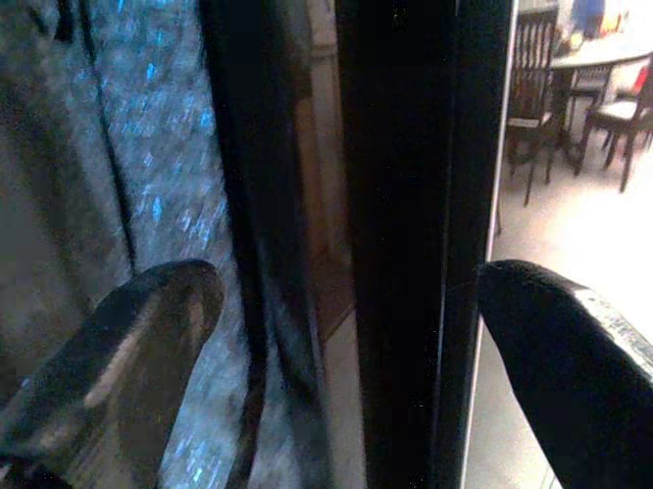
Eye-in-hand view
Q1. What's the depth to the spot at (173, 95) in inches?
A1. 4.1 inches or so.

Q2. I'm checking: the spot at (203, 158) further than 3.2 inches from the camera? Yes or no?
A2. Yes.

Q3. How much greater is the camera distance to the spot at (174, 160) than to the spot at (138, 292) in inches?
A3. I'd say 1.5 inches.

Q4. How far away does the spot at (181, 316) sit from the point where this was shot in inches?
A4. Roughly 3.2 inches.

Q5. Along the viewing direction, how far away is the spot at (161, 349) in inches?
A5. Estimated at 2.8 inches.

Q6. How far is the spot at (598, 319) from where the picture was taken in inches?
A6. 2.6 inches, roughly.

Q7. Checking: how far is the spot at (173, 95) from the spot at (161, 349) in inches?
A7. Roughly 2.6 inches in a straight line.

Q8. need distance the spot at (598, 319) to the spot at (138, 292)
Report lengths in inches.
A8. Best guess: 3.1 inches.

